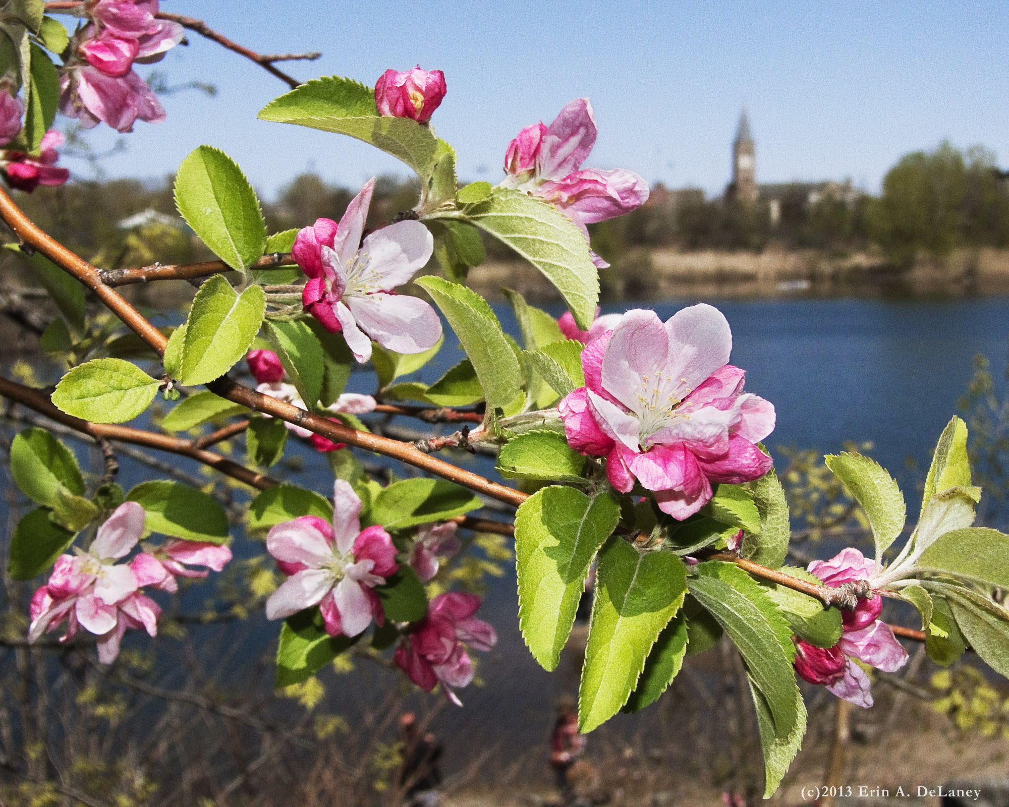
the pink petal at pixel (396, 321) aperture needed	1.4 centimetres.
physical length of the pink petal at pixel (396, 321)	2.4 centimetres.
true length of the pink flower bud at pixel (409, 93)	1.6 centimetres.
